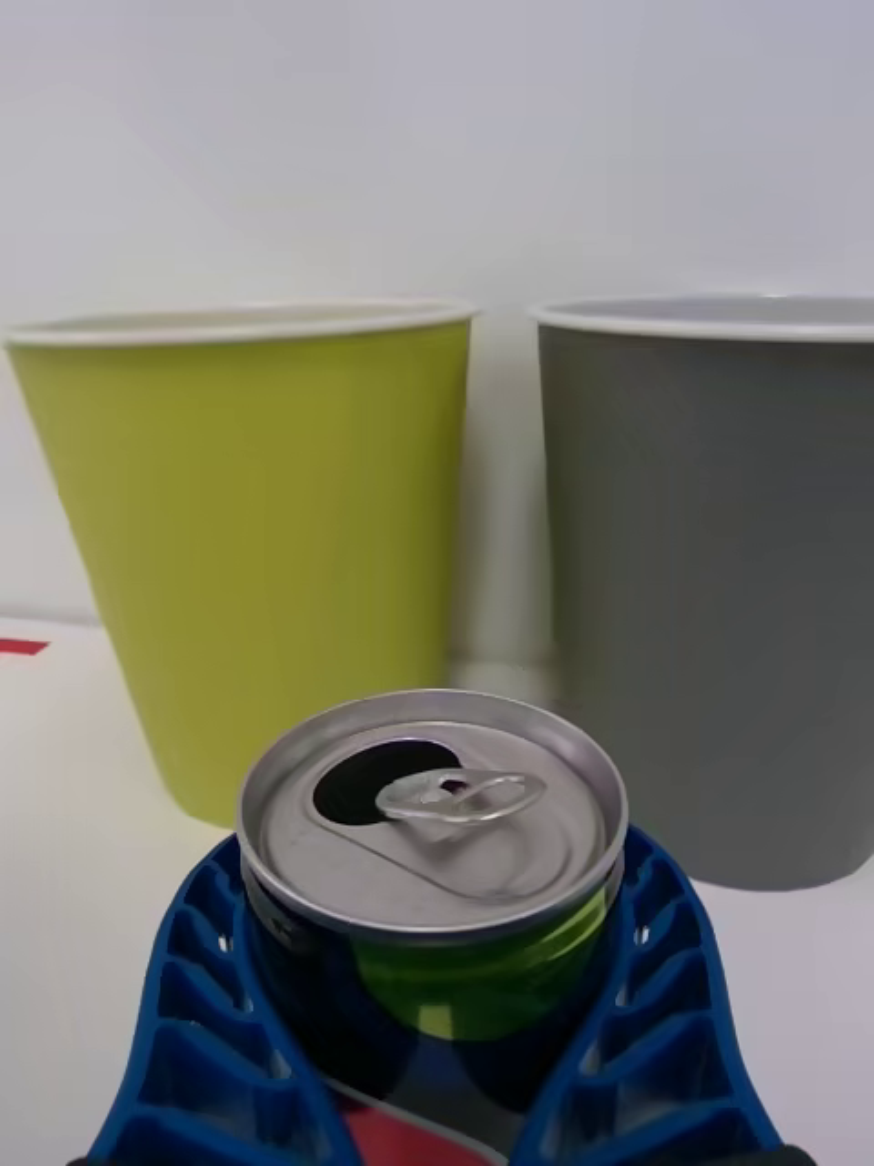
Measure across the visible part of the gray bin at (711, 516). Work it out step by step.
Actual span: about 28.3 cm
Opposite edges: (703, 297), (703, 877)
Apparent span = 877 - 297 = 580 px
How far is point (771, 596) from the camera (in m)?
0.24
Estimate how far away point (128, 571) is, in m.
0.28
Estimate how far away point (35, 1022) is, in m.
0.26
